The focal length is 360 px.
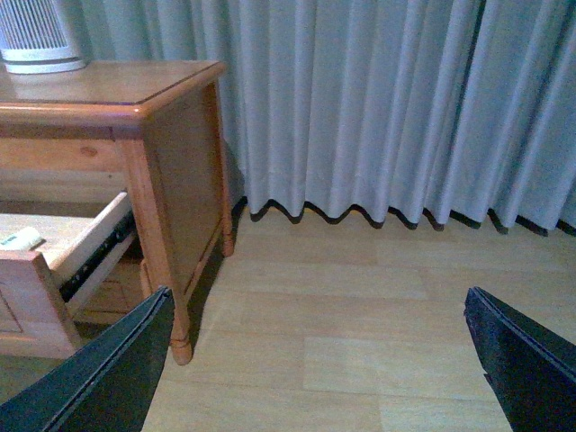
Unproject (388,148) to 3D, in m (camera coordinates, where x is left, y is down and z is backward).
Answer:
(-0.277, -0.198, -0.990)

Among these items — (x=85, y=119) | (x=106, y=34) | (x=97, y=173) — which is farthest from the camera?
(x=106, y=34)

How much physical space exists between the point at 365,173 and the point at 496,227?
0.475 meters

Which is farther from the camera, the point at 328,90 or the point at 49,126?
the point at 328,90

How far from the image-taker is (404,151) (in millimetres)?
1031

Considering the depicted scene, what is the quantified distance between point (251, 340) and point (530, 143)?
34.76 inches

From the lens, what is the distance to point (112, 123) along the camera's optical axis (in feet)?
1.390

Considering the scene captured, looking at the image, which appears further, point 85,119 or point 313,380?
point 313,380

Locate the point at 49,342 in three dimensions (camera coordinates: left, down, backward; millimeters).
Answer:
(255, 131, -379)

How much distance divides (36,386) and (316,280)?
2.860 ft

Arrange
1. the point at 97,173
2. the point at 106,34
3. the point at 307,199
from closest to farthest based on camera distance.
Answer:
the point at 97,173 < the point at 106,34 < the point at 307,199

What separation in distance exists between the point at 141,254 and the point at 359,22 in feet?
2.310

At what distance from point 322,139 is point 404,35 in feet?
1.070

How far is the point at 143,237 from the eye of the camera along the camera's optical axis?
51.8 centimetres

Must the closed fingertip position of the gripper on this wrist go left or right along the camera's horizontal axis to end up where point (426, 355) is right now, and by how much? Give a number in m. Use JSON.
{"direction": "right", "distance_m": 0.273}

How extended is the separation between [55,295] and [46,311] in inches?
1.01

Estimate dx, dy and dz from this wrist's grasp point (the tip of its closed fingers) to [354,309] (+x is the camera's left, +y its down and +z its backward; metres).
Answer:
(-0.145, 0.185, -0.734)

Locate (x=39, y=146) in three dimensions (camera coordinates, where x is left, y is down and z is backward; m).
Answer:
(0.323, -0.096, -0.461)

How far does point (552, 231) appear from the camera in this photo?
3.688 feet

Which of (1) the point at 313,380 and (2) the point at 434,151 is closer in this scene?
(1) the point at 313,380

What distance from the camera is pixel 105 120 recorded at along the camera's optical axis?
1.385 ft

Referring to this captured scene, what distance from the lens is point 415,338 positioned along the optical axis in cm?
76.2

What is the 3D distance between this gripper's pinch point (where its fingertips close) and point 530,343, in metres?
0.051

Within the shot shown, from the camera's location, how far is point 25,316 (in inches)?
14.41

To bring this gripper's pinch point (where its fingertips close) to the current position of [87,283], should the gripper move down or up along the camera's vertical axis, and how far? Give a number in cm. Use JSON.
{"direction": "down", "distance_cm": 5.4}

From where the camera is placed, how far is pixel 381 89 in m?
0.926

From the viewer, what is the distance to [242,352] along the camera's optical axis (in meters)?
0.724
